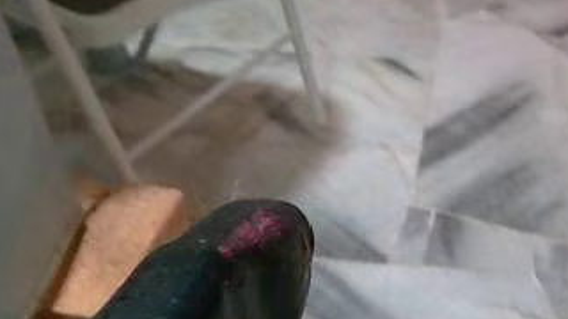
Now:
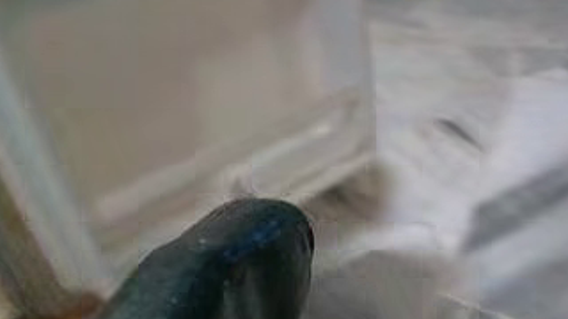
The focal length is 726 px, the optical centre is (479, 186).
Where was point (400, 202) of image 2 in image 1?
[356, 129]
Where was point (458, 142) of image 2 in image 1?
[401, 76]
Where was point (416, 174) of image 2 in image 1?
[366, 105]
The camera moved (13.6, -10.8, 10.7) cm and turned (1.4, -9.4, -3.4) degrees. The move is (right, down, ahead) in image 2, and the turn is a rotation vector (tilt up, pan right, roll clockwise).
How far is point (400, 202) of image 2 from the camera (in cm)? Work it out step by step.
In image 1: (356, 129)
Lens distortion: small
With the camera's turn undone = (356, 129) rotated by (-1.4, 9.4, 3.4) degrees = (479, 144)
Shift in x = 479 − 400 = 79 px
Pixels from centre = 479 − 479 = 0 px
Depth = (focal length × move right − pixels from centre × move ahead) ÷ shift = (726 × 13.6 − 0 × 10.7) ÷ 79 = (9873.6 − 0) ÷ 79 = 9873.6 ÷ 79 = 125.0 cm
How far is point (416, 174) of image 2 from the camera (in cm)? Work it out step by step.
In image 1: (366, 105)
Lens distortion: small
With the camera's turn undone = (366, 105) rotated by (-1.4, 9.4, 3.4) degrees = (490, 121)
Shift in x = 490 − 416 = 74 px
Pixels from centre = 490 − 479 = 11 px
Depth = (focal length × move right − pixels from centre × move ahead) ÷ shift = (726 × 13.6 − 11 × 10.7) ÷ 74 = (9873.6 − 117.7) ÷ 74 = 9755.9 ÷ 74 = 131.8 cm
